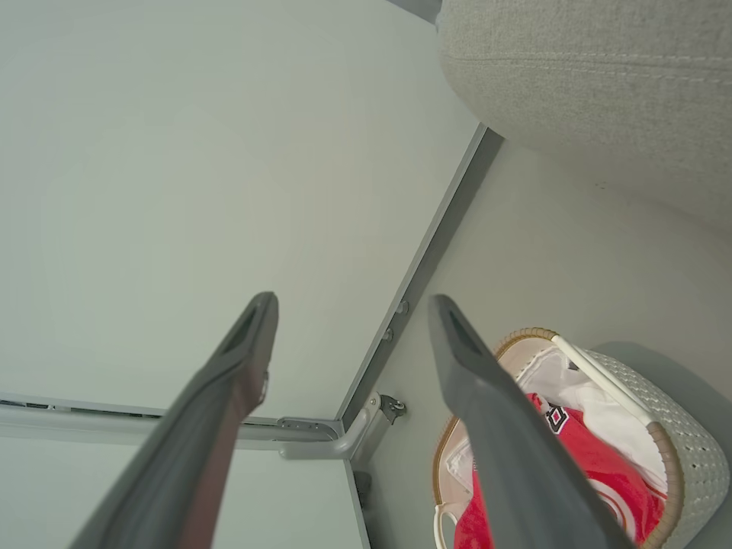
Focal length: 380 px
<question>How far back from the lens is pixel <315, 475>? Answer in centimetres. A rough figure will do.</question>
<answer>86 cm.</answer>
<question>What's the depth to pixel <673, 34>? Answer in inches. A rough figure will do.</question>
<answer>6 in.</answer>
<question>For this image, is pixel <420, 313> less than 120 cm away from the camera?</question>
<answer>Yes.</answer>
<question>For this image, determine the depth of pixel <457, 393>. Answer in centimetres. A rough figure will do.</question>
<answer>9 cm.</answer>
